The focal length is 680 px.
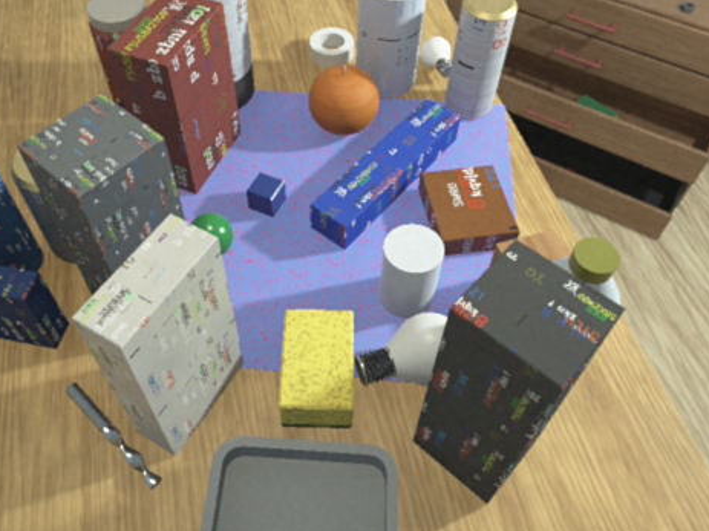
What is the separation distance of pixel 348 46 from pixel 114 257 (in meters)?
0.435

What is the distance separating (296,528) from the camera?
499 millimetres

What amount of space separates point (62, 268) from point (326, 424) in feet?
0.961

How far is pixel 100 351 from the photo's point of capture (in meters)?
0.411

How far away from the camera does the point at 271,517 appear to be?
0.502 m

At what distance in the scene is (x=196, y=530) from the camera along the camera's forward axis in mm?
498

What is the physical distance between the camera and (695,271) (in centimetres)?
177.5

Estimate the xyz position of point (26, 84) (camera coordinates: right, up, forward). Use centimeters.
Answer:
(-38.4, 21.1, 77.0)

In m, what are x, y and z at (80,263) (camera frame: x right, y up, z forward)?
(-0.227, 0.001, 0.551)

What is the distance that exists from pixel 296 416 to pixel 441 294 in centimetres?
18.1

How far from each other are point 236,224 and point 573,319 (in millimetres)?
376

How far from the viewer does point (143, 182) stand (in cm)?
46.7

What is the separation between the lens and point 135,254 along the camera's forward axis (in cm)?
41.9

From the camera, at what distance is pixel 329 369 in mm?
531

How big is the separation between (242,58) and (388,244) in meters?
0.291

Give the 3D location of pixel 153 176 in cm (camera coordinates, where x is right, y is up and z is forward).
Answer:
(-14.2, 6.3, 47.3)

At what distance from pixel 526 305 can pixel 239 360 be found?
0.268 m

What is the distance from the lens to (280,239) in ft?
2.140
